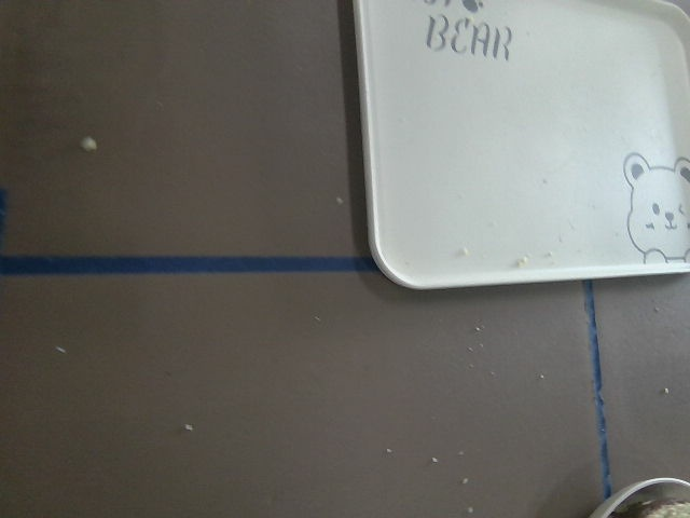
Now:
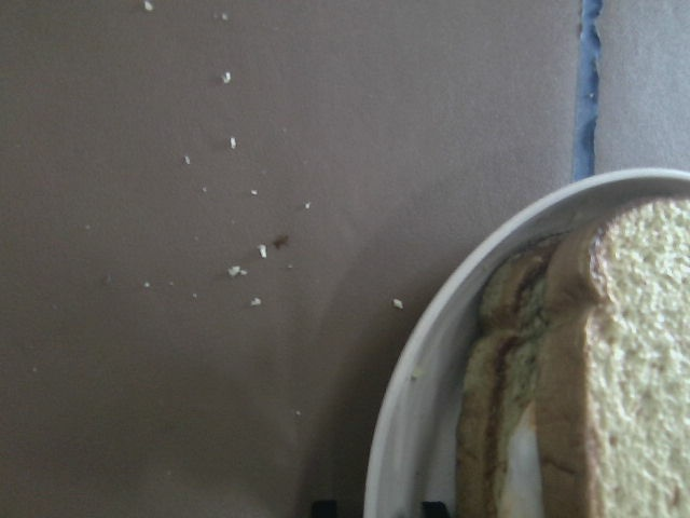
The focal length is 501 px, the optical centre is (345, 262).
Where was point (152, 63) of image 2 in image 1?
[444, 485]
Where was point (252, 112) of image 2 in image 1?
[481, 493]
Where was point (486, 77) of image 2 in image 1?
[563, 440]
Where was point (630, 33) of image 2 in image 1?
[616, 394]
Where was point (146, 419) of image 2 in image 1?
out of view
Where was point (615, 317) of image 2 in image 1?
out of view
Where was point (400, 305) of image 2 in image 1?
out of view
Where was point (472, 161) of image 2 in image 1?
[564, 482]
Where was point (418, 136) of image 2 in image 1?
[542, 479]
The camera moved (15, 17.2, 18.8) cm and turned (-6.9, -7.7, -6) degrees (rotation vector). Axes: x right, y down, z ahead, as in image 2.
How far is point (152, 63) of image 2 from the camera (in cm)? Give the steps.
In image 1: (444, 485)
Lens distortion: small
Without the rotation = (444, 485) rotated by (6.9, 7.7, 6) degrees = (489, 434)
Parallax in y = 434 - 63 = 371 px
Pixels from centre = 434 - 262 = 172 px
Depth = (focal length * move down - pixels from centre * move ahead) / parallax = (501 * 17.2 - 172 * 18.8) / 371 = (8617.2 - 3233.6) / 371 = 5383.6 / 371 = 14.5 cm
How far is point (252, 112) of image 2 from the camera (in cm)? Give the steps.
In image 1: (481, 493)
Lens distortion: small
Without the rotation = (481, 493) rotated by (6.9, 7.7, 6) degrees = (525, 448)
Parallax in y = 448 - 112 = 336 px
Pixels from centre = 448 - 262 = 186 px
Depth = (focal length * move down - pixels from centre * move ahead) / parallax = (501 * 17.2 - 186 * 18.8) / 336 = (8617.2 - 3496.8) / 336 = 5120.4 / 336 = 15.2 cm
